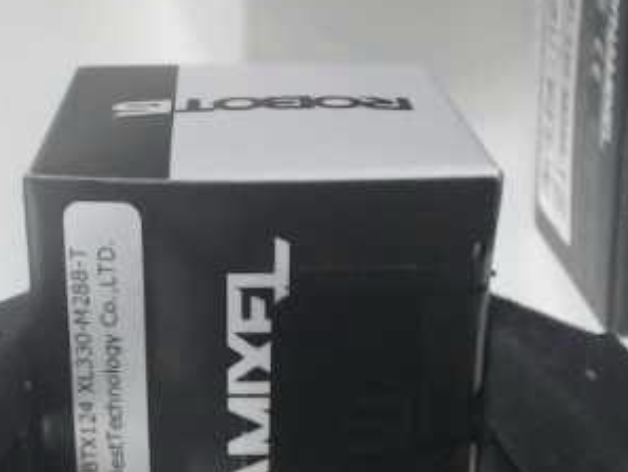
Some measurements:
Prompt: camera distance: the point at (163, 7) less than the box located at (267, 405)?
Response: No.

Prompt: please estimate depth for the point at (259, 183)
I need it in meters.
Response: Its depth is about 0.131 m.

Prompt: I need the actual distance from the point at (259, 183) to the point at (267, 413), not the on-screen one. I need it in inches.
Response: Around 0.9 in.

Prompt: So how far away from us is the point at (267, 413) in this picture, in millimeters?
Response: It's 138 mm away.

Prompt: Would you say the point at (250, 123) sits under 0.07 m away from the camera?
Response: No.

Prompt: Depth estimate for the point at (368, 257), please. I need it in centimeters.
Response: Its depth is about 13.4 cm.

